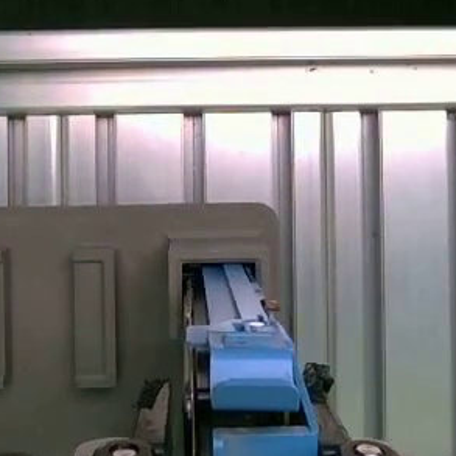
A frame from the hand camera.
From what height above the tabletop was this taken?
approx. 27.7 cm
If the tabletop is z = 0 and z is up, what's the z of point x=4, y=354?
approx. 1.5 cm
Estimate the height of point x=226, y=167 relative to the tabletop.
approx. 0.0 cm
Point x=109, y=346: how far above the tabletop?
approx. 1.5 cm
